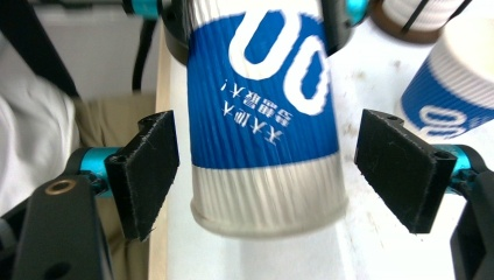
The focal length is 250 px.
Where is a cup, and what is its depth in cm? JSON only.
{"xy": [446, 102], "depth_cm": 19.3}
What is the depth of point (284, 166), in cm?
9.2
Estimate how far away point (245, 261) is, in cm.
18.8
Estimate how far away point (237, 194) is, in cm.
9.3
